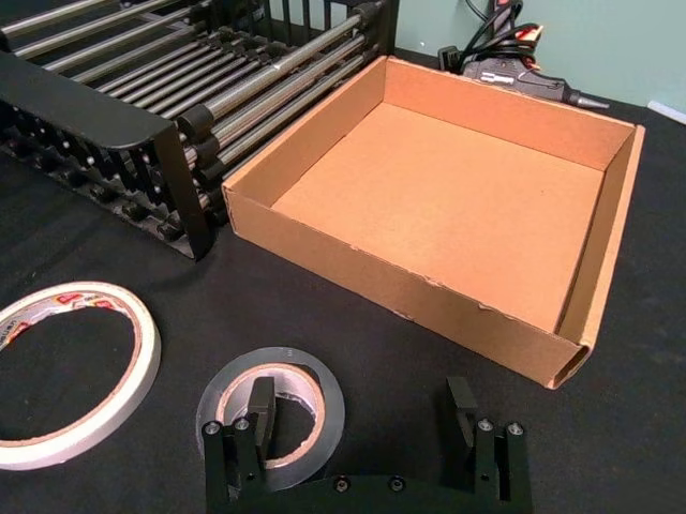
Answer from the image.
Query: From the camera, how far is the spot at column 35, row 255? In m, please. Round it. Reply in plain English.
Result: In this image, the depth of the spot at column 35, row 255 is roughly 0.26 m.
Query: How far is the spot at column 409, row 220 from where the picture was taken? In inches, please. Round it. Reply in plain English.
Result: In this image, the depth of the spot at column 409, row 220 is roughly 11 in.
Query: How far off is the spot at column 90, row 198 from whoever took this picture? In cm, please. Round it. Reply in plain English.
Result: The distance between the lens and the spot at column 90, row 198 is 28 cm.
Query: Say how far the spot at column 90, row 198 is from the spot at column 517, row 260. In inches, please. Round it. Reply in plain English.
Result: The distance from the spot at column 90, row 198 to the spot at column 517, row 260 is 11 in.
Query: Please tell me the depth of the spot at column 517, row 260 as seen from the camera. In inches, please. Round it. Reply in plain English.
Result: The camera is separated from the spot at column 517, row 260 by 10 in.
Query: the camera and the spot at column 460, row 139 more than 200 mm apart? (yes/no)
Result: Yes
